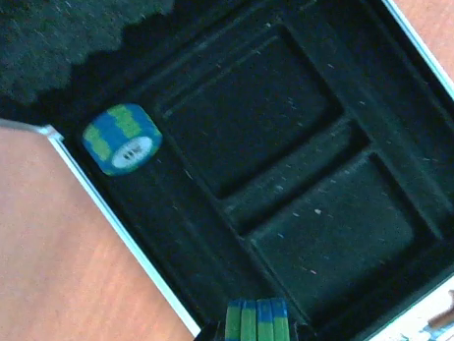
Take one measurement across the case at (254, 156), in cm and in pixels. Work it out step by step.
Physical span ≈ 21.0 cm
Endpoints: (149, 275), (392, 2)
Apparent span = √((392 − 149)² + (275 − 2)²) = 365 px
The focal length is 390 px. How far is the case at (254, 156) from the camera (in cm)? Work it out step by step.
Distance from the camera = focal length × physical span ÷ apparent span = 390 × 21.0 ÷ 365 = 22.4 cm
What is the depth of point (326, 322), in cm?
23.9
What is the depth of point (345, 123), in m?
0.24
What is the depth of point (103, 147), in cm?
20.7
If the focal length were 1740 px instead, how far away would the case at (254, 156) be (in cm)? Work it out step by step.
Distance from the camera = focal length × physical span ÷ apparent span = 1740 × 21.0 ÷ 365 = 100.1 cm
